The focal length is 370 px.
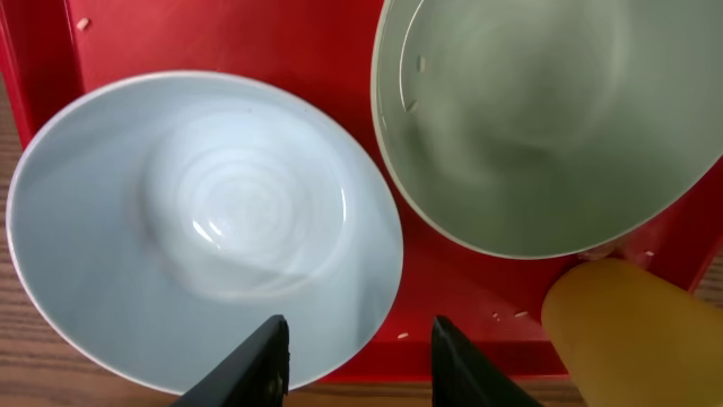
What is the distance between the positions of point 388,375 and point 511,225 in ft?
0.35

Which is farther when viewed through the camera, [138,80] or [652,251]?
[652,251]

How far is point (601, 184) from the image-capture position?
0.452 ft

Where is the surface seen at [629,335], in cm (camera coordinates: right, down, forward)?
(10.8, 5.2, 14.6)

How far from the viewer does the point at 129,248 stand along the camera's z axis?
0.15 metres

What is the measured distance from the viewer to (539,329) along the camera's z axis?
208 mm

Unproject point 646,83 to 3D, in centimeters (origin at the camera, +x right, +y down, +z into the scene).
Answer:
(10.6, -4.6, 13.5)

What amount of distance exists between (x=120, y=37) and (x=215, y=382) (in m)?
0.13

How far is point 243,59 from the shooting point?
0.14 meters

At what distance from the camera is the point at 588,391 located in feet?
0.52

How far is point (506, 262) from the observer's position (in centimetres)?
18.8

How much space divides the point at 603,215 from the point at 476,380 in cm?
10.2

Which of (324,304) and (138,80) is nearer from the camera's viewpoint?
(138,80)

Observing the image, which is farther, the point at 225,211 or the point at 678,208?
the point at 678,208

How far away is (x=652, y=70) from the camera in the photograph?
5.27 inches

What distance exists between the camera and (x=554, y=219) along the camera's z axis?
0.459 feet

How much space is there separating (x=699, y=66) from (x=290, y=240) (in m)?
0.16

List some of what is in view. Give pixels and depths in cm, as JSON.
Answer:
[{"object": "mint bowl", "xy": [542, 113], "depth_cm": 15.5}, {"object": "blue bowl", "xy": [203, 215], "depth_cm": 15.8}]
